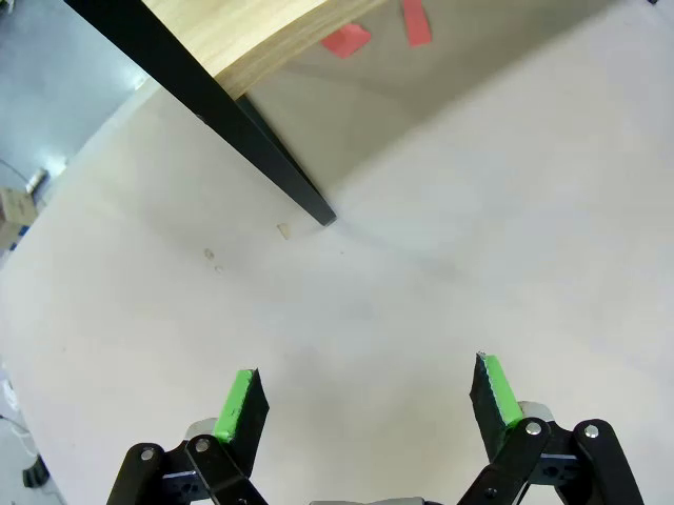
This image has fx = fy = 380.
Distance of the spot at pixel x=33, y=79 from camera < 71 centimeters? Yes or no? no
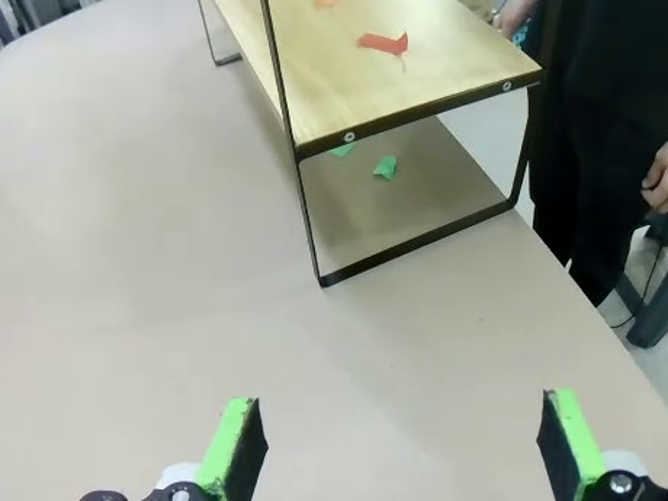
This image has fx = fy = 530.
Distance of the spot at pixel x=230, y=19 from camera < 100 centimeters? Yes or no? yes
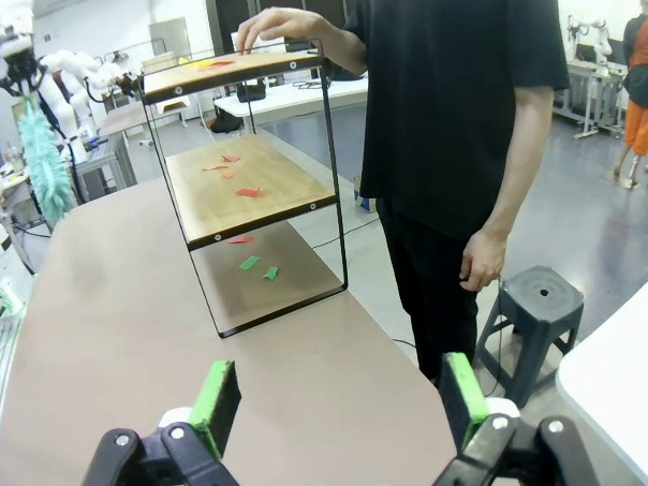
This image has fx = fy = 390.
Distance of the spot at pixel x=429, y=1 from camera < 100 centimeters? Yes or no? yes
